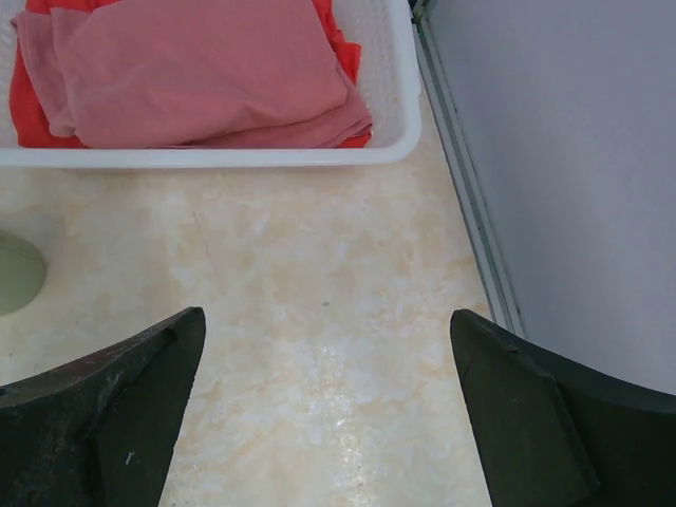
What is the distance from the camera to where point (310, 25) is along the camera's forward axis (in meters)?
0.389

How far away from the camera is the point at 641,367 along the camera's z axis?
13.68 inches

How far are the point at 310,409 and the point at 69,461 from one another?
32.2 centimetres

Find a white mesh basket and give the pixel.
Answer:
[396, 127]

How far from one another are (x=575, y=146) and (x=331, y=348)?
0.943 ft

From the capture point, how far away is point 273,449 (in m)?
0.365

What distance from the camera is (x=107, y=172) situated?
38.4cm

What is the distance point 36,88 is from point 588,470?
1.363 feet

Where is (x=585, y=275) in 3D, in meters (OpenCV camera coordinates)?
(0.232, 0.017, 0.383)

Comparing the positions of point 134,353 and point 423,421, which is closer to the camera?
point 134,353

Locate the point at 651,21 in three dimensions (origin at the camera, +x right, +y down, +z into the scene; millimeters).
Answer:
(220, -165, 288)

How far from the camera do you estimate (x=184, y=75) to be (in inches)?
13.04

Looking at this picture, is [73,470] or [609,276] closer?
[73,470]

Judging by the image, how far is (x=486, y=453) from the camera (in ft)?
0.381

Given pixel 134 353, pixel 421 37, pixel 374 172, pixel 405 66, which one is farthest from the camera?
pixel 421 37

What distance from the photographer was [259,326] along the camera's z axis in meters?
0.384

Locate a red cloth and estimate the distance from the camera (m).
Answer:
(201,69), 0.343 m

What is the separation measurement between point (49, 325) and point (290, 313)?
206mm

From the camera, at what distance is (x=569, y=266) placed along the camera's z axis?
39.9 cm
